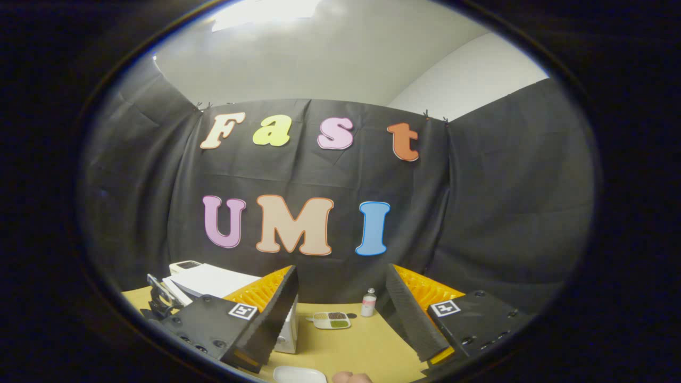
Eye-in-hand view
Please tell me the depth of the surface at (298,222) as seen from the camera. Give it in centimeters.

78.5

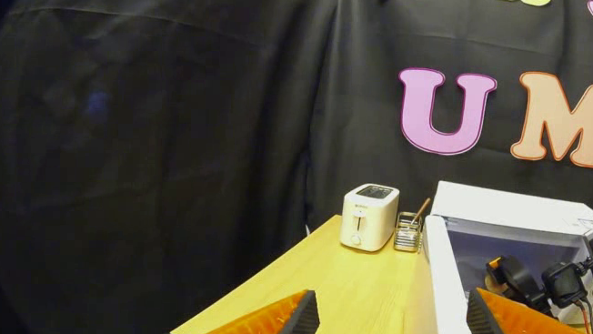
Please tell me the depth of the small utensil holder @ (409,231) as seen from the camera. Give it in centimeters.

79.1

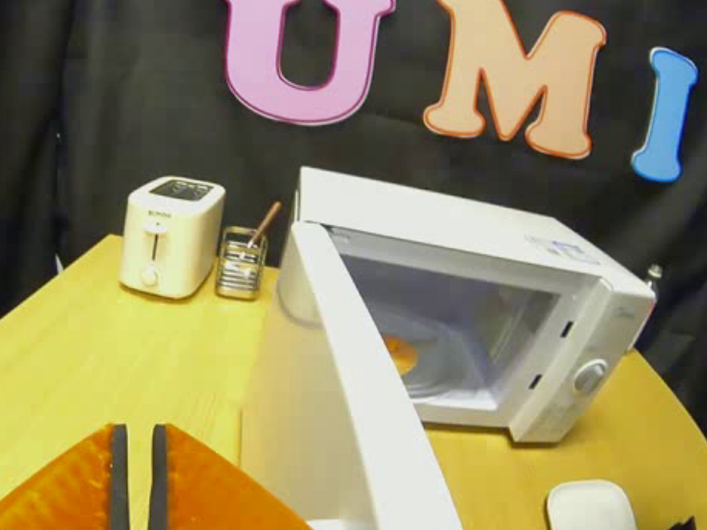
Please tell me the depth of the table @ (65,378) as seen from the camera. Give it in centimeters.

47.3

